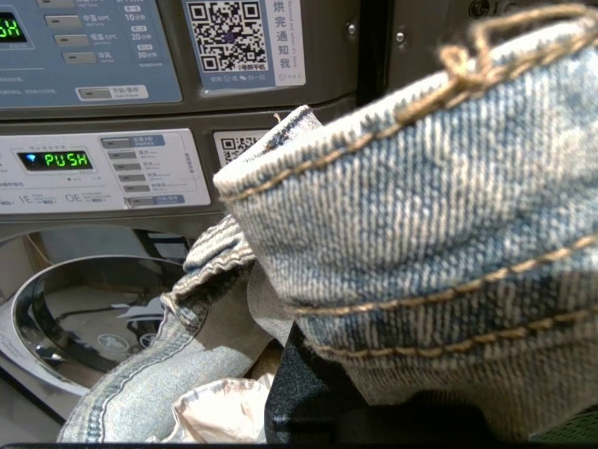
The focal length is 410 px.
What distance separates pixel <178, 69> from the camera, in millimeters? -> About 392 millimeters from the camera.
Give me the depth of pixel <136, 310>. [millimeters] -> About 683 millimeters from the camera.
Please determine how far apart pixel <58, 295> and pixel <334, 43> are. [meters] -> Somewhere around 0.556 meters.
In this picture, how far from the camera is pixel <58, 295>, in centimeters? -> Roughly 65.8 centimeters from the viewpoint.
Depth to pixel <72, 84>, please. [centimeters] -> It's about 39.9 centimeters away.
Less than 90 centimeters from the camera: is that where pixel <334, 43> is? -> yes
